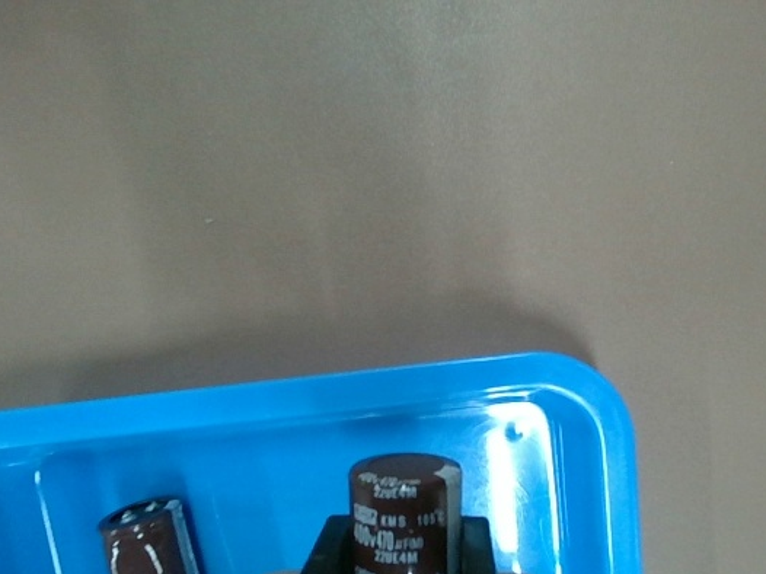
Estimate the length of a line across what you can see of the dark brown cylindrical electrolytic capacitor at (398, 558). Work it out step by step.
Real size ≈ 2.7 cm
Endpoints: (353, 559), (460, 558)
Size in the image = √((460 - 353)² + (559 - 558)²) = 107 px
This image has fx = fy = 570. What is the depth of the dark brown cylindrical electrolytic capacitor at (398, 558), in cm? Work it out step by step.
Distance from the camera = focal length × real size / size in the image = 570 × 2.7 / 107 = 14.4 cm
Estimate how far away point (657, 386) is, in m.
0.23
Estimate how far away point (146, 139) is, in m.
0.21
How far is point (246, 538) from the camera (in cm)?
23.6
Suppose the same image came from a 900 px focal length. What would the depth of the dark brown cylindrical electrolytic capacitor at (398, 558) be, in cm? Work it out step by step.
Distance from the camera = focal length × real size / size in the image = 900 × 2.7 / 107 = 22.7 cm
